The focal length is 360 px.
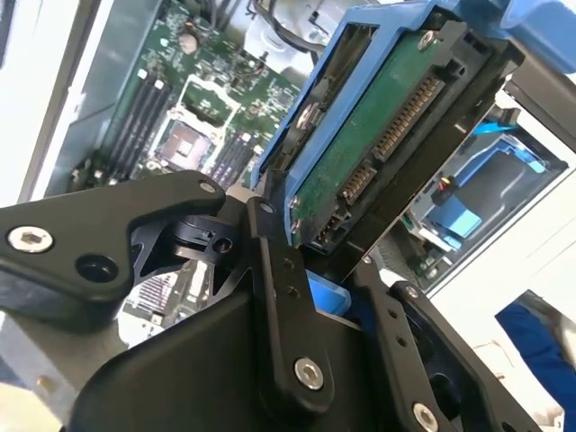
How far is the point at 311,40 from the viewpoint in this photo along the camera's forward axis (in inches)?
12.99

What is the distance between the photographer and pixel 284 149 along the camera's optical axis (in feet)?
0.536

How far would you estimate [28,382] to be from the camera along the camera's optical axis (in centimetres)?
6.5

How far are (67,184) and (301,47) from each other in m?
0.314

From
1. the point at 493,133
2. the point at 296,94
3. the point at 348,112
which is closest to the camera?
the point at 348,112

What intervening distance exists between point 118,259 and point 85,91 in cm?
31.0

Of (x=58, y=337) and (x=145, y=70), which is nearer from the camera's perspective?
(x=58, y=337)

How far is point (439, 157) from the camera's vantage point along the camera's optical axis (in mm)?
98

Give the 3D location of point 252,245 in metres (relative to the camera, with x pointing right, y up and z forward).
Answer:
(-0.009, -0.009, 0.099)

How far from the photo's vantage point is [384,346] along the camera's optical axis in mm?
85

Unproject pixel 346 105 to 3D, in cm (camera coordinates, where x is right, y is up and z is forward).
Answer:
(2.0, 3.7, 12.2)

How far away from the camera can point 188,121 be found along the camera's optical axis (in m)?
0.451

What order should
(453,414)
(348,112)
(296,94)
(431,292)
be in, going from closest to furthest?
(453,414), (348,112), (431,292), (296,94)

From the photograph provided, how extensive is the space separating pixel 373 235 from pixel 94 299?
0.079 metres

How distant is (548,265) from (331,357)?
700 millimetres

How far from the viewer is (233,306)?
0.082 metres

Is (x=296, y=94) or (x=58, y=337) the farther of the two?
(x=296, y=94)

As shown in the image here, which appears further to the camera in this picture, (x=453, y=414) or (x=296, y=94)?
(x=296, y=94)

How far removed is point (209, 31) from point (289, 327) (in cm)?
41.7

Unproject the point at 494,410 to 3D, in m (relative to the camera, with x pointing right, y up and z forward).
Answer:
(0.048, -0.046, 0.082)

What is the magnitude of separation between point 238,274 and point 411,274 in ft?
1.158

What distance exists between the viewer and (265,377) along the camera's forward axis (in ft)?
0.217

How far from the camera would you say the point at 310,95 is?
0.538ft
